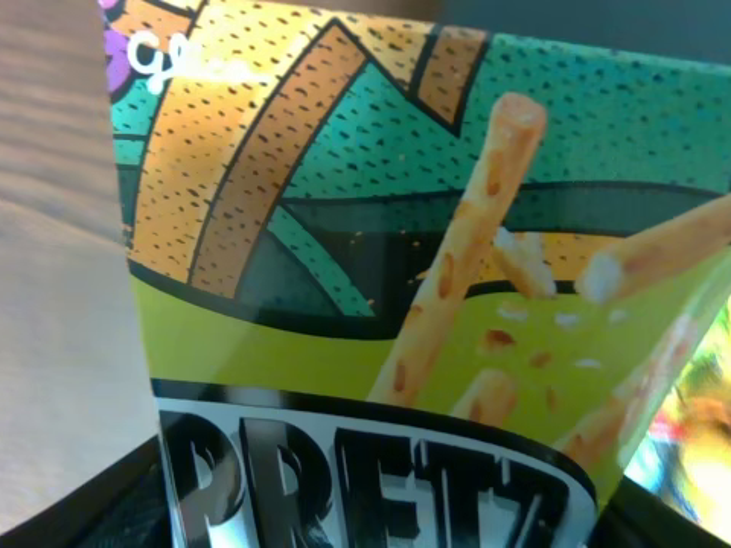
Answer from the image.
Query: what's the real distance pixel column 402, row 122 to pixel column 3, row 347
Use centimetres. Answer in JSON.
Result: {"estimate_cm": 27.6}
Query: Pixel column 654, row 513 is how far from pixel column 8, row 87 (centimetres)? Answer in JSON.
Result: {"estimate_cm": 27.2}
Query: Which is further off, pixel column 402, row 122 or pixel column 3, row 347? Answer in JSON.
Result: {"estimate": "pixel column 3, row 347"}
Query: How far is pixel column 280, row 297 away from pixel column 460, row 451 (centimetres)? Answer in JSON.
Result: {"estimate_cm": 2.8}
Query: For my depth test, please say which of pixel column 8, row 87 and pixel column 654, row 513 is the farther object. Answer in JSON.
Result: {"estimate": "pixel column 8, row 87"}
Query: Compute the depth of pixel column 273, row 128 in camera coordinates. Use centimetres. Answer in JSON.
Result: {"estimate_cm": 5.2}
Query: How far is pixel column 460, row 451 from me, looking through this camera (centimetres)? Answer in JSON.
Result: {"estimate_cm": 5.9}
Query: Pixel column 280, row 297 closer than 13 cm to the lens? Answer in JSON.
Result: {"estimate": true}
